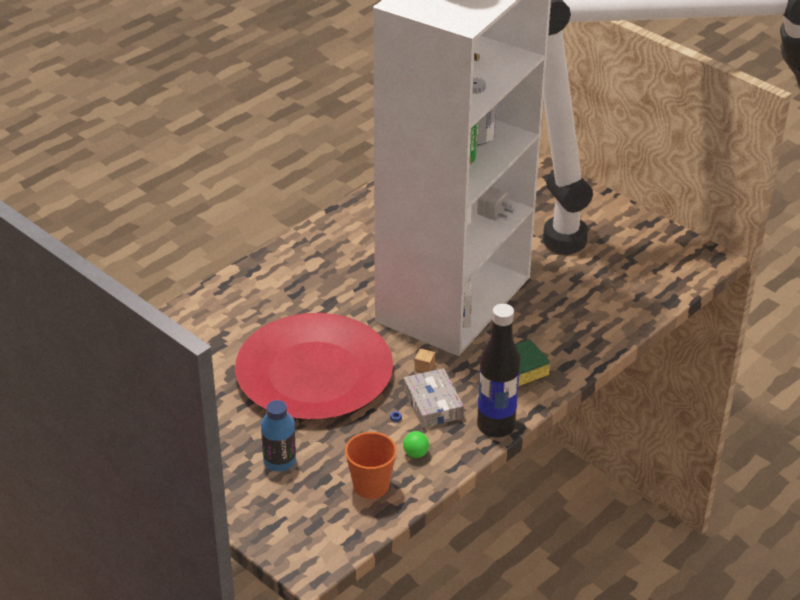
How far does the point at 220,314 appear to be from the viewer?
265.8 cm

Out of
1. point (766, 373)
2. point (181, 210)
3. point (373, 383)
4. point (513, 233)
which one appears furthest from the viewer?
point (181, 210)

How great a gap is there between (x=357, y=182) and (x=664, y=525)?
4.503 ft

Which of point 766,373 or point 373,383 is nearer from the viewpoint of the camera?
point 373,383

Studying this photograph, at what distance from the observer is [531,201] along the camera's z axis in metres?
2.631

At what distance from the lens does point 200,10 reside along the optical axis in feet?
15.970

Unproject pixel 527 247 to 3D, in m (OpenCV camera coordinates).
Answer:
(0.217, -0.089, 2.694)

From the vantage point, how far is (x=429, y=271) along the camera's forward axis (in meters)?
2.508

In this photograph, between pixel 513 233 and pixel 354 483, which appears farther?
pixel 513 233

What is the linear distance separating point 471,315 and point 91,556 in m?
0.768

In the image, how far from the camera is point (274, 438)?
7.655 ft

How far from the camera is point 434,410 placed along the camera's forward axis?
2.442 meters

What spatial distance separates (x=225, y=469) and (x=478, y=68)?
2.366 ft

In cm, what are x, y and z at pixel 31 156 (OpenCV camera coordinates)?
(-99.2, -38.6, 425.6)

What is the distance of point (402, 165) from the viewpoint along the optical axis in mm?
2411

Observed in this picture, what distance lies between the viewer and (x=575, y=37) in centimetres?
282.5

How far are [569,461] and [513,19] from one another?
123.9cm
